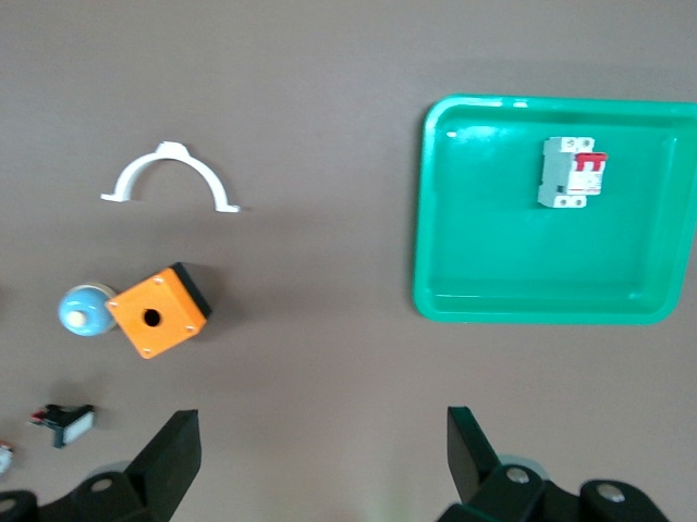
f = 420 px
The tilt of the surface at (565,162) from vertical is 1°.
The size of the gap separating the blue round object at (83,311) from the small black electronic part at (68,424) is 4.7 inches.
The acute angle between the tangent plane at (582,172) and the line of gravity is 85°.
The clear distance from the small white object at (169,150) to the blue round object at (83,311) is 4.1 inches.
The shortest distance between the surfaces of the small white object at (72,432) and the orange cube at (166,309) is 6.0 inches.
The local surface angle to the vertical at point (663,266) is 27°.
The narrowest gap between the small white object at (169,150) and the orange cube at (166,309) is 2.8 inches.
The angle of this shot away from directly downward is 14°.
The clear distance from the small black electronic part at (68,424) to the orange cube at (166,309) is 5.9 inches.
